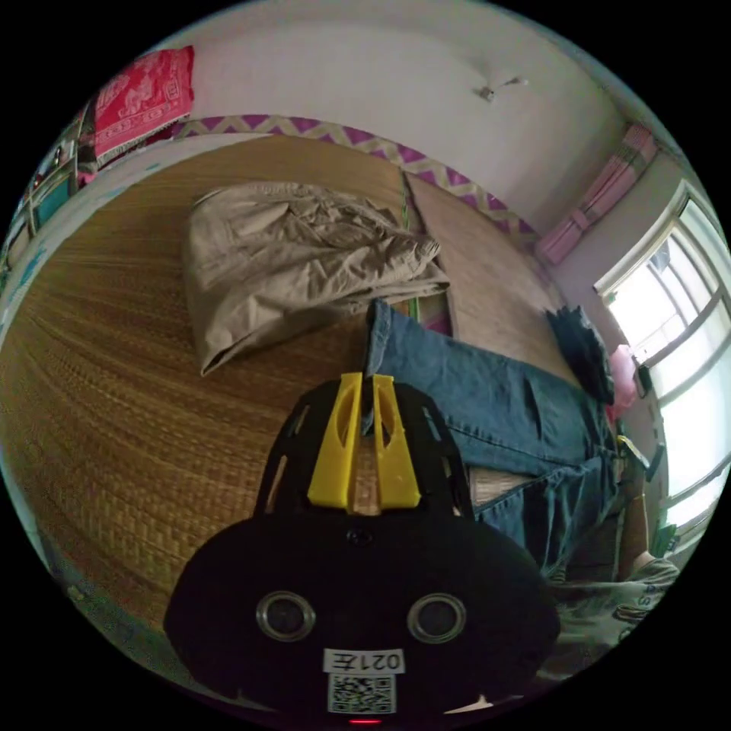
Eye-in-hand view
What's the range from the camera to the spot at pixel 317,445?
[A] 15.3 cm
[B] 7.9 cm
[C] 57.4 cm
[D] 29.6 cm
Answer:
[B] 7.9 cm
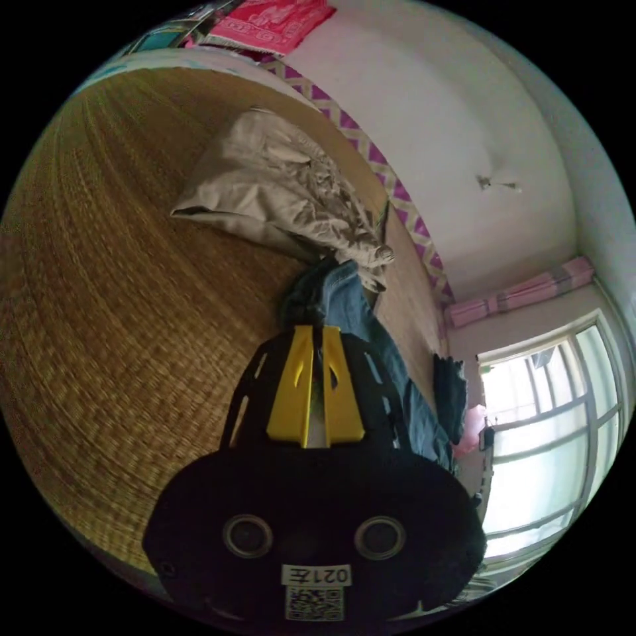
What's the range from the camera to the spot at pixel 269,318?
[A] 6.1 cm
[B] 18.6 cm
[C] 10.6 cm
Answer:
[B] 18.6 cm
